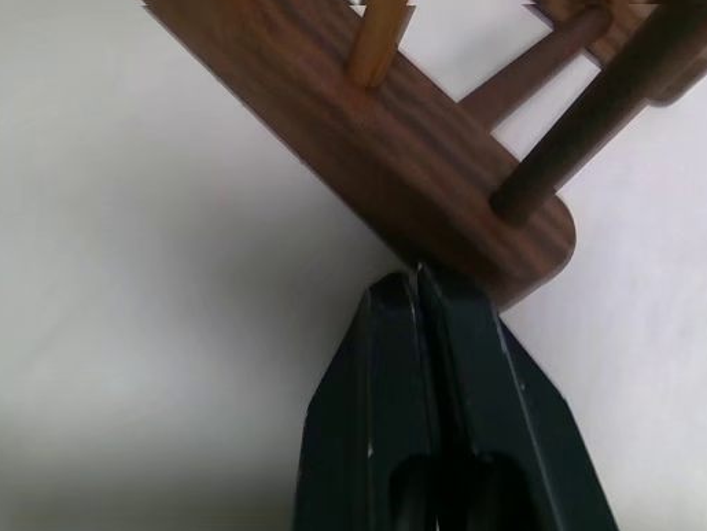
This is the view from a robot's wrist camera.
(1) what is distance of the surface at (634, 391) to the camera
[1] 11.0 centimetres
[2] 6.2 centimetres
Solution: 1
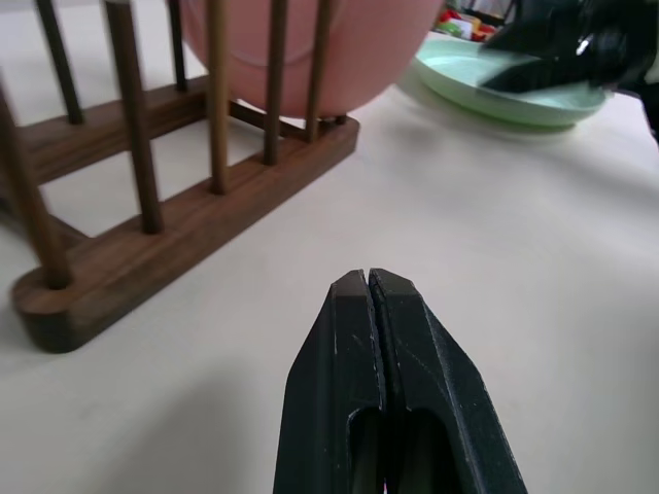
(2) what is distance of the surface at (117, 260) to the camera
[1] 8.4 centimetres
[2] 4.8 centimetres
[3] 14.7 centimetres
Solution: 3
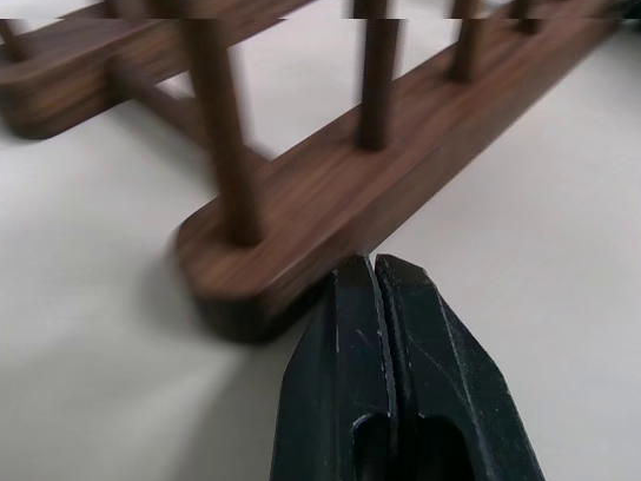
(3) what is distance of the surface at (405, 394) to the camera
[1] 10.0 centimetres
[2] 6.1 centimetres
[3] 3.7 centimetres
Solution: 2
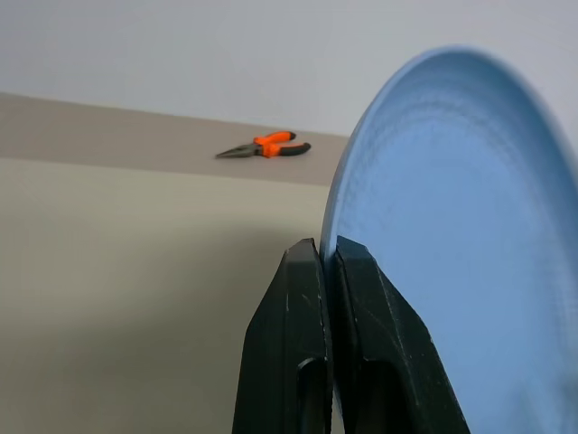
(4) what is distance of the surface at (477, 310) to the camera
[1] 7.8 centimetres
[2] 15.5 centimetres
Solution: 2
